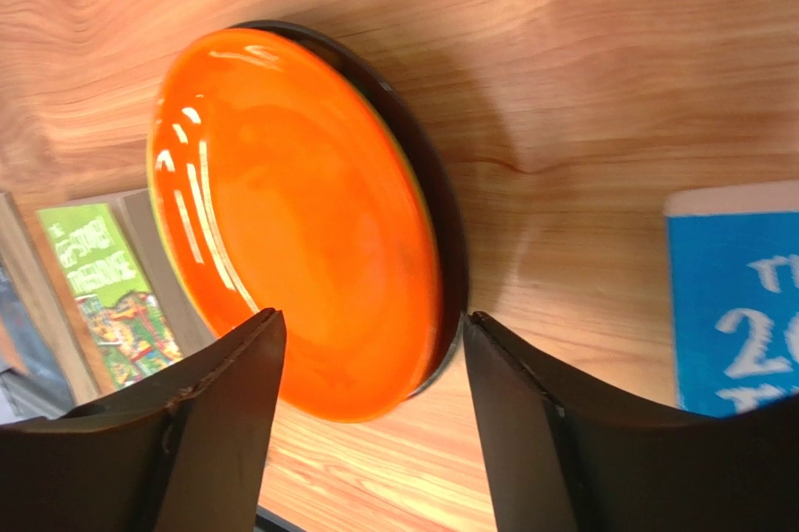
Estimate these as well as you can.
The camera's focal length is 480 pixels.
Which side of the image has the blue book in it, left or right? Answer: Right
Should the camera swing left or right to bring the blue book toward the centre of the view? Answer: Right
